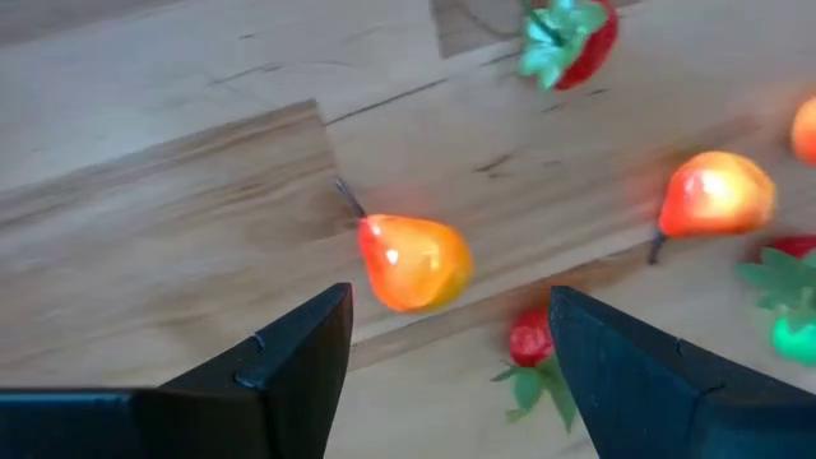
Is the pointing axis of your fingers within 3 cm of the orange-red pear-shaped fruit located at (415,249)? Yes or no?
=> Yes.
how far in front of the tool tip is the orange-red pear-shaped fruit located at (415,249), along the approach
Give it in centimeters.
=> 1.3 cm along the approach axis.
